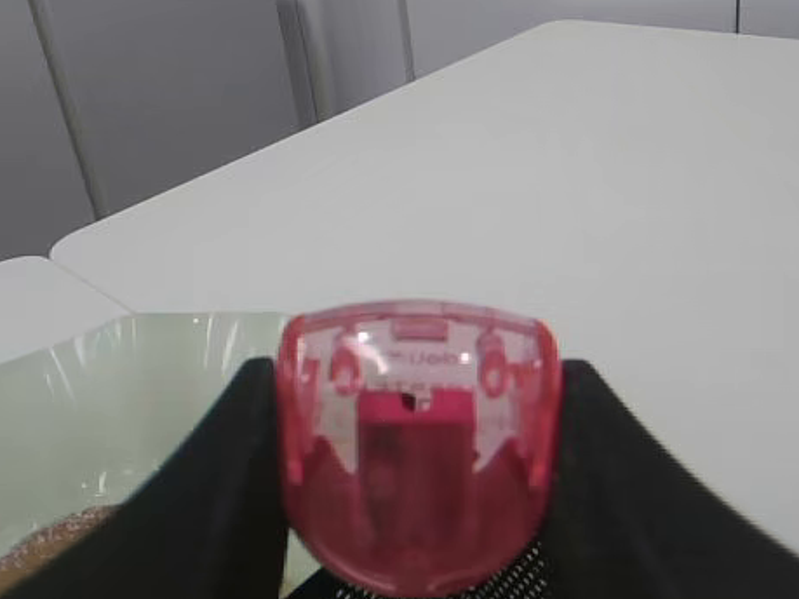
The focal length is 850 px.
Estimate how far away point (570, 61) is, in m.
0.818
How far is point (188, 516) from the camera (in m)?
0.079
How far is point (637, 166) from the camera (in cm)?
58.3
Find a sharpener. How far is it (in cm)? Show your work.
Pixel: (416, 446)
Opposite edges: (418, 302), (418, 596)
Size in pixels = 596 - 302 = 294 px
Real size ~ 4.0 cm
Distance from the camera = focal length * real size / size in pixels = 850 * 4.0 / 294 = 11.6 cm
